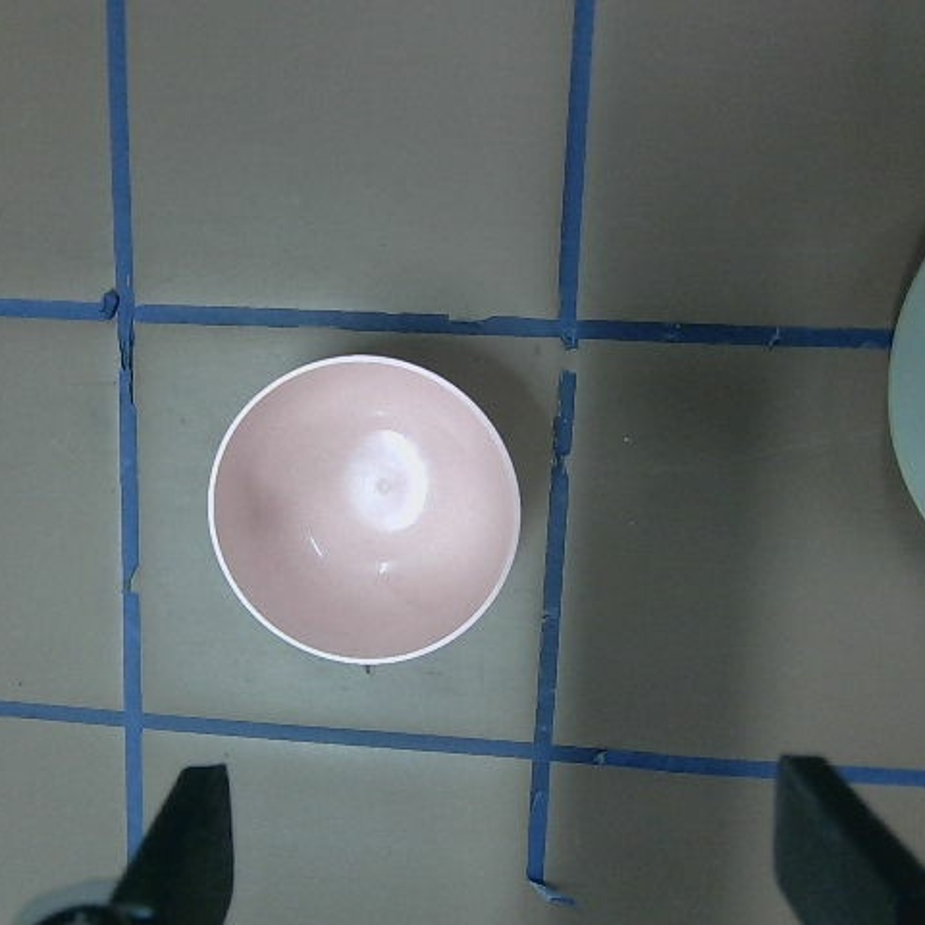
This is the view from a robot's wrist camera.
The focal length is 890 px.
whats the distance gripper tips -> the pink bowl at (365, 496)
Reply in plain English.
Close to 12.9 inches.
